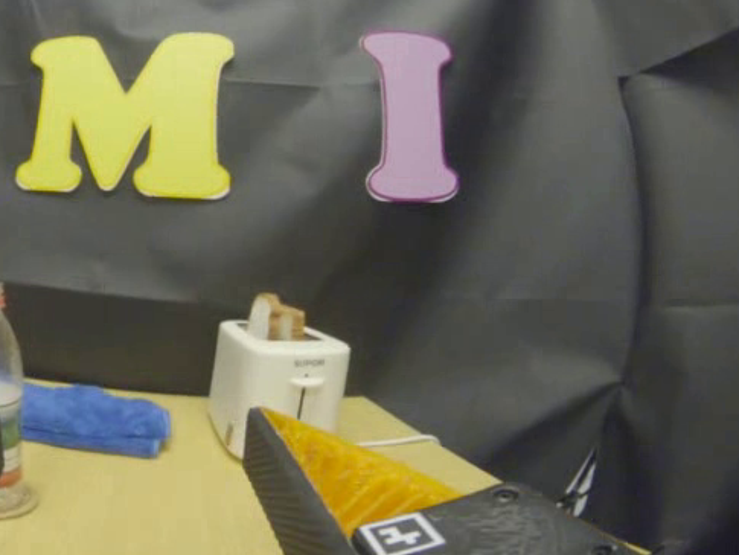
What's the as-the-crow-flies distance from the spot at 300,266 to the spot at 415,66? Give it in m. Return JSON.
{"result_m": 0.421}
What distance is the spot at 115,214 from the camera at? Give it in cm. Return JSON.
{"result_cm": 70.1}
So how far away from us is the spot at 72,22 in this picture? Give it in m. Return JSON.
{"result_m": 0.677}
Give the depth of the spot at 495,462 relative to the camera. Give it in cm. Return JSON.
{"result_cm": 82.8}
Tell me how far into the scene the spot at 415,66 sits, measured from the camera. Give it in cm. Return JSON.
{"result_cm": 79.1}
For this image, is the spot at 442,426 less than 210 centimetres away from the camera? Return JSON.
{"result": true}
